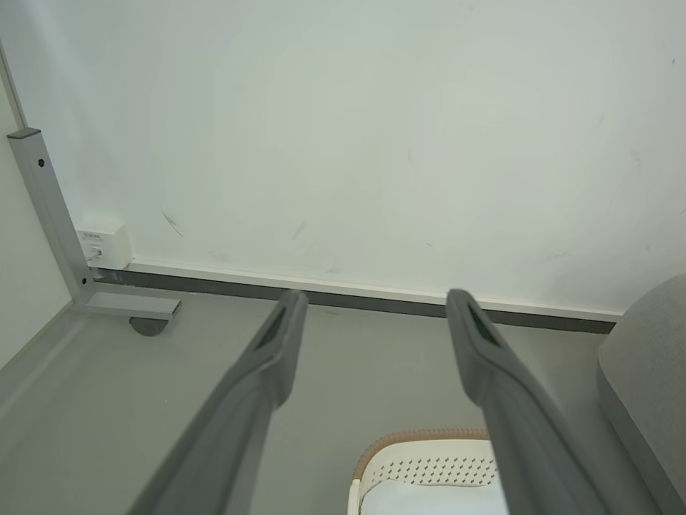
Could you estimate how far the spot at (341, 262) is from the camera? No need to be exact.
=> Approximately 79 centimetres.
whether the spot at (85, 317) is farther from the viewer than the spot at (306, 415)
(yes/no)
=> Yes.
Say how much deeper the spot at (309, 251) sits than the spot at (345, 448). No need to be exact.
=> Approximately 22 centimetres.
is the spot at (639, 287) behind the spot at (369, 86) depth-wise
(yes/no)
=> Yes.
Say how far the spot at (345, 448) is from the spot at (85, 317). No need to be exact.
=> Approximately 60 centimetres.
